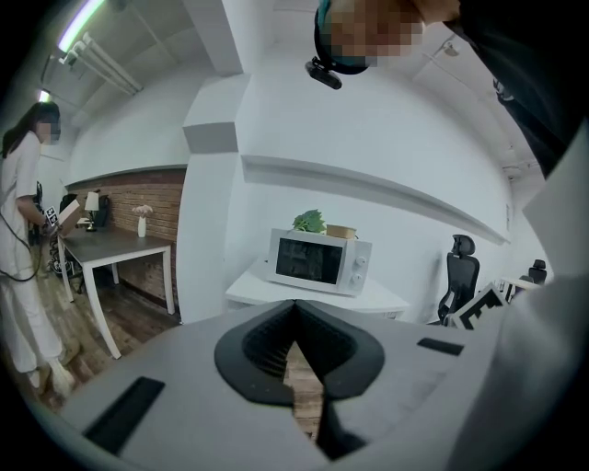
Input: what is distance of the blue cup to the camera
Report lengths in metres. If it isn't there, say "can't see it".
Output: can't see it
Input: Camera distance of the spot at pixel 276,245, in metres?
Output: Around 0.596 meters.
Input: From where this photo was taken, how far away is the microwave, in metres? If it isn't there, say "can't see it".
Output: Around 0.572 meters.
